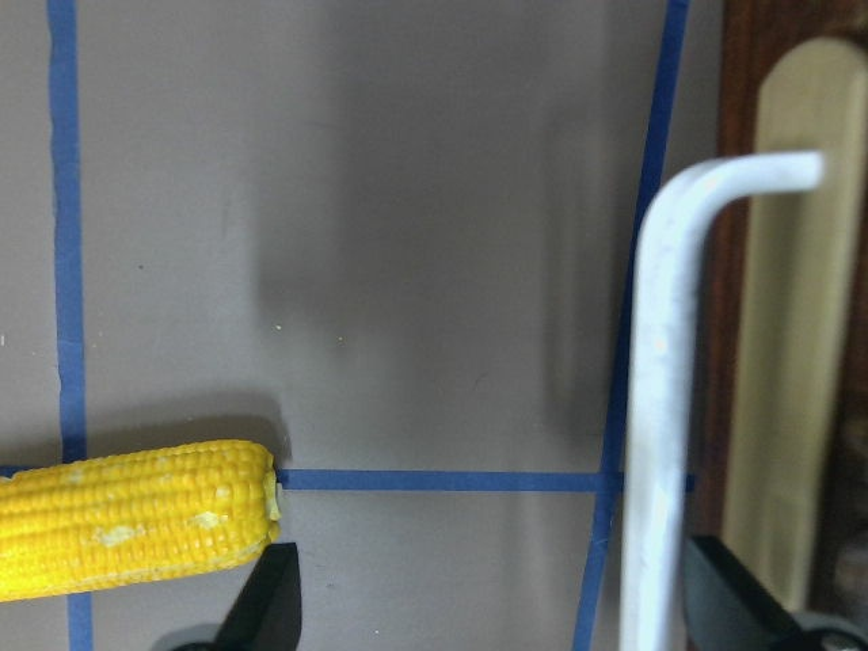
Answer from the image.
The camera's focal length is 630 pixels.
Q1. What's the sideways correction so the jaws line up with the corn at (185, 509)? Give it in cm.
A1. 10.6cm left

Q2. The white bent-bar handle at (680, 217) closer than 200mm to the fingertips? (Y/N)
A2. Y

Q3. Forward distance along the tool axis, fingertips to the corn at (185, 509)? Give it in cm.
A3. 7.0cm

